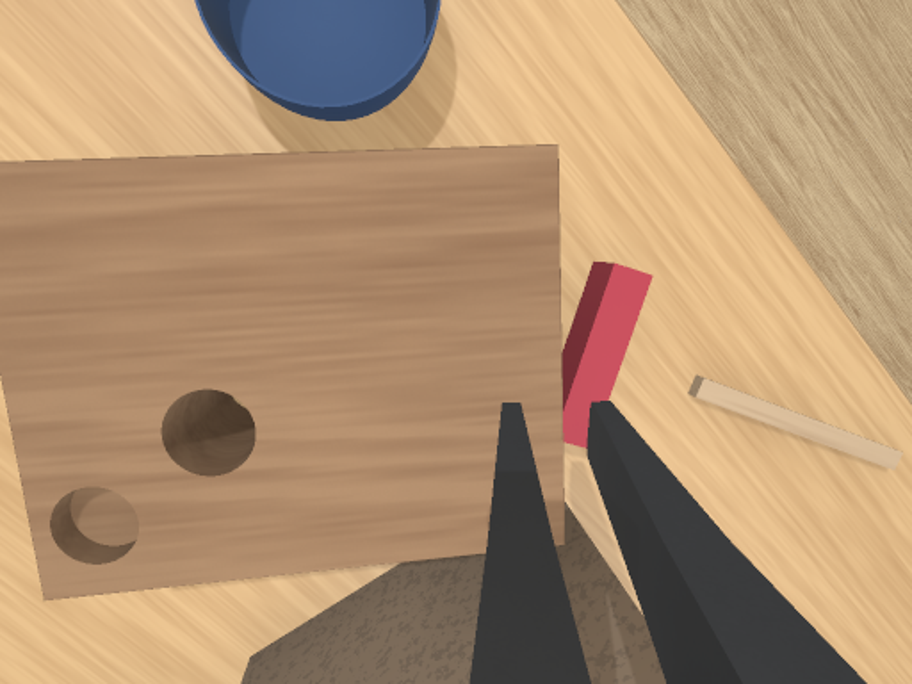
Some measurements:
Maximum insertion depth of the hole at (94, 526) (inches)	0.4
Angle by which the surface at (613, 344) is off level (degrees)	0
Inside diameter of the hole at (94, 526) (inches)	1.0
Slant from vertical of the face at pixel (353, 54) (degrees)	90
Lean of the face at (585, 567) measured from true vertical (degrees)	0
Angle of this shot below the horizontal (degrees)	78
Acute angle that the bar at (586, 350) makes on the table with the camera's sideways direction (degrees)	73
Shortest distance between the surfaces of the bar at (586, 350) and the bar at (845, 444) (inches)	1.9
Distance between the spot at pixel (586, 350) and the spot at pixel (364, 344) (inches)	4.0
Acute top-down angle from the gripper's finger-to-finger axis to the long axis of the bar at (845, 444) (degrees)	22
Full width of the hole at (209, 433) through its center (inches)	1.1
